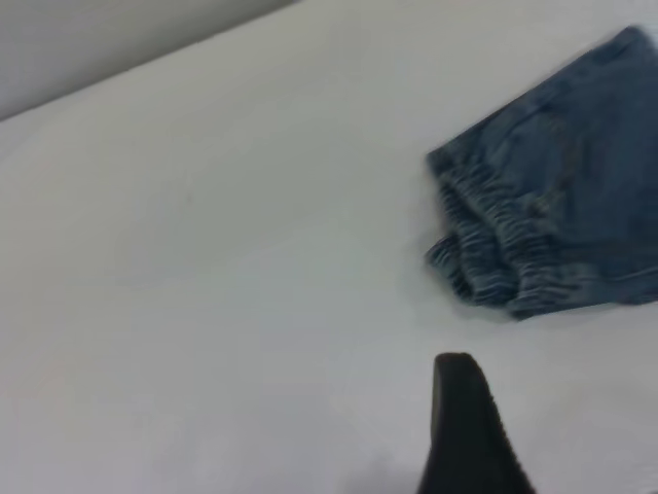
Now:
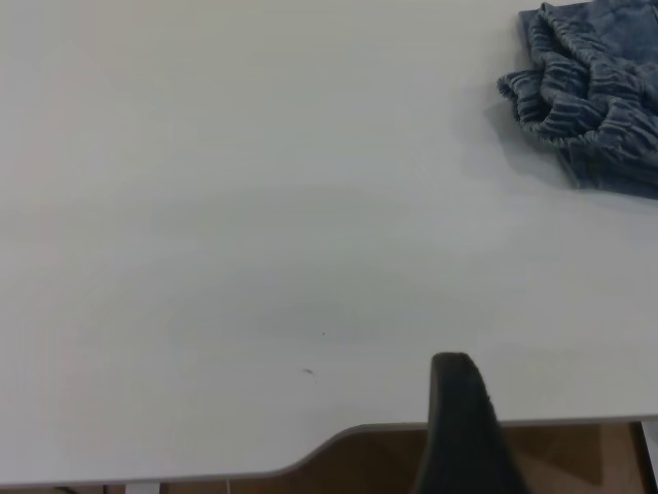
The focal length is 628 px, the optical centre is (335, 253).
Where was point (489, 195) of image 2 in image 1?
hidden
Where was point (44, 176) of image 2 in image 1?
out of view
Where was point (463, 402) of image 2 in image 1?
on the gripper
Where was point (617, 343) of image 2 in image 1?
out of view
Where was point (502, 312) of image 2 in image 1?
out of view
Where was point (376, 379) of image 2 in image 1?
out of view
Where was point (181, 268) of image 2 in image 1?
out of view
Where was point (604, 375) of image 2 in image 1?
out of view
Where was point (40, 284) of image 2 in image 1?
out of view
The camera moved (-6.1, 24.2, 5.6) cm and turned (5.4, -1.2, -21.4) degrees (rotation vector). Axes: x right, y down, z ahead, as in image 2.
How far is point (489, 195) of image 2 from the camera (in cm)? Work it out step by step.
Same point in image 1: hidden, so can't triangulate
Depth by eye ≈ 45.9 cm
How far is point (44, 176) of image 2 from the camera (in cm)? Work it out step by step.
Same point in image 1: out of view, so can't triangulate
Depth by eye ≈ 49.5 cm
